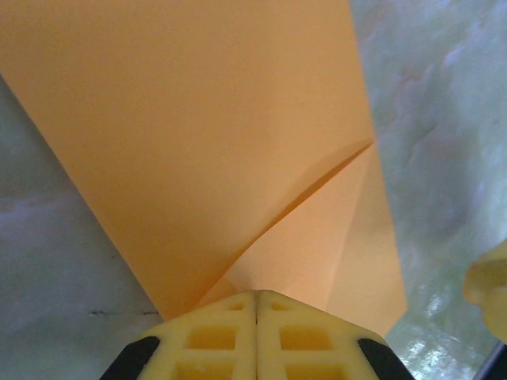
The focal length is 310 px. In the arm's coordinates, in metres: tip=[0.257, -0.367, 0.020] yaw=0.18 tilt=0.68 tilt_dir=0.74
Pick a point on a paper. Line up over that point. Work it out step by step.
Paper: at (194, 118)
Spot straight below the gripper: (247, 280)
Error right in the image ≈ -0.017 m
Error up in the image ≈ 0.050 m
Image right, in the arm's axes = (cos(yaw), sin(yaw)) = (cos(0.18), sin(0.18)) = (0.984, 0.179)
Image up, in the arm's axes = (-sin(yaw), cos(yaw)) = (-0.179, 0.984)
Move = error right × image right + error up × image up = -0.017 × (0.984, 0.179) + 0.050 × (-0.179, 0.984) = (-0.026, 0.046) m
Target = tip + move = (0.257, -0.367) + (-0.026, 0.046) = (0.231, -0.321) m
Distance to move = √((-0.026)² + 0.046²) = 0.053 m
Lined up before moving (within 0.02 m)? 0.053 ≥ 0.02, so no
